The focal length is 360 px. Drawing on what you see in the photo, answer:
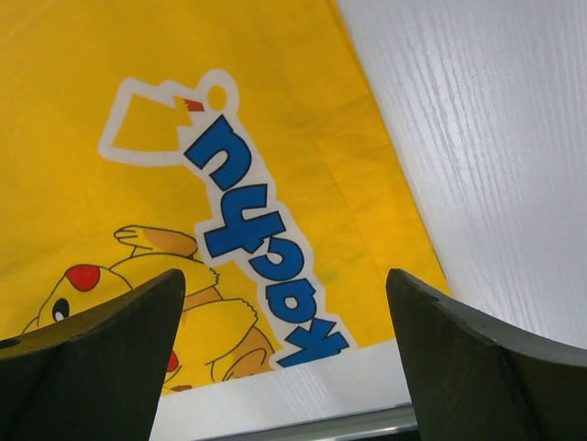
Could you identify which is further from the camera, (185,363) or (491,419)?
(185,363)

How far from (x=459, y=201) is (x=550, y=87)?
8.5cm

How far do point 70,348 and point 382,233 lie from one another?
0.229 meters

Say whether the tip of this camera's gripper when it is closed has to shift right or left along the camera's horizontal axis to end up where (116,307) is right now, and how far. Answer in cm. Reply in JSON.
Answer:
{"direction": "left", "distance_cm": 4.5}

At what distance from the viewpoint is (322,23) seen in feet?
0.713

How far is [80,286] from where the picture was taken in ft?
1.111

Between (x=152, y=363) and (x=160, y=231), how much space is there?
20.0 cm

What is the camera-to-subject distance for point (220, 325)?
0.333m

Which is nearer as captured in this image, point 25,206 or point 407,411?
point 25,206

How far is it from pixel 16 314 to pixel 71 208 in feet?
0.528

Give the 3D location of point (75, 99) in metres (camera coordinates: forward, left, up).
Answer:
(0.261, 0.160, 0.091)

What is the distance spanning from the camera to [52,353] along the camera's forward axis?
6.7 centimetres

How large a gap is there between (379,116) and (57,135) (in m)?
0.243

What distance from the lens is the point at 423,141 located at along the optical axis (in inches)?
9.35

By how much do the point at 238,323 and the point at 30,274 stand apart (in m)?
0.208

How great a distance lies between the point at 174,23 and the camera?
0.229 meters

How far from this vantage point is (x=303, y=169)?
0.845ft

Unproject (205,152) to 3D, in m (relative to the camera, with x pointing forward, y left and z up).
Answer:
(0.263, 0.064, 0.052)

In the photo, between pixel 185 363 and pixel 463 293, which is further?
pixel 185 363

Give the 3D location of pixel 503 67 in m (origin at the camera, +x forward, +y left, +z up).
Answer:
(0.213, -0.126, 0.093)

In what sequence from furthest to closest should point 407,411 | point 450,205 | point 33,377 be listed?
point 407,411 → point 450,205 → point 33,377

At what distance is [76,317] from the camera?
9.0 centimetres

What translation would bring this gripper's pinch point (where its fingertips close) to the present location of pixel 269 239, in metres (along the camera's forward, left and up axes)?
(0.136, 0.015, 0.008)

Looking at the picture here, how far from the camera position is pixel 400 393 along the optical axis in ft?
1.122

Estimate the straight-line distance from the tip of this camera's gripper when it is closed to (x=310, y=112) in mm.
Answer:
132

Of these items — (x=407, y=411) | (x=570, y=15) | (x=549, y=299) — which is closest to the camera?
(x=570, y=15)

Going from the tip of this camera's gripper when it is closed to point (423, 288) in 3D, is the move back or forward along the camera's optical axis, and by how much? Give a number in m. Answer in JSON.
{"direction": "back", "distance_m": 0.031}
